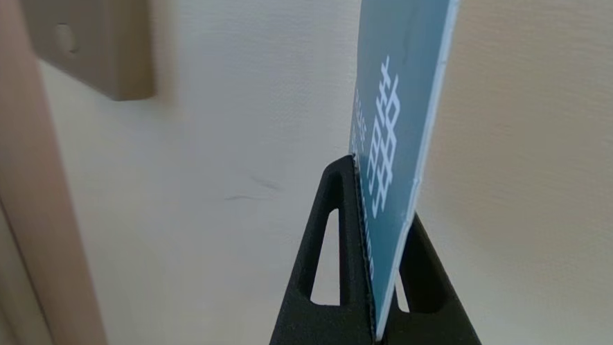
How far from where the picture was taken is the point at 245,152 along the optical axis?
21.3 cm

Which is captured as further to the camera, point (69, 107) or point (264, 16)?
point (69, 107)

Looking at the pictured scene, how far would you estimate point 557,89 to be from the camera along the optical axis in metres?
0.125

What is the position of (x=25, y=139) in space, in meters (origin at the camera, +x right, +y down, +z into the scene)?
(-0.299, -0.035, 0.479)

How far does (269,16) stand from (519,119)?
9.6cm

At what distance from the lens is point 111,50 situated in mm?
214

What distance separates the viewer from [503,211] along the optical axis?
14.9 centimetres

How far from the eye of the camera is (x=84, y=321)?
0.643 m

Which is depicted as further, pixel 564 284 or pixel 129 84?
pixel 129 84

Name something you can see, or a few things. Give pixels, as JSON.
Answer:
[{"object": "sign", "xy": [400, 111]}]

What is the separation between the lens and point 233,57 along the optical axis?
7.53 inches

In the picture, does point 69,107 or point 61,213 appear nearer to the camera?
point 69,107

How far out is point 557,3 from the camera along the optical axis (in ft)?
0.383

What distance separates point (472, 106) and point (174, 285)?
0.258 meters

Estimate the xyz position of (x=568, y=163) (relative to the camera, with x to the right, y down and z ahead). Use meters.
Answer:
(0.078, -0.003, 0.131)

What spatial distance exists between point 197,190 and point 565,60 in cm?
19.0

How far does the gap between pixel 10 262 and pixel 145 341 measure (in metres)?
0.410

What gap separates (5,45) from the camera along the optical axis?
0.409 metres
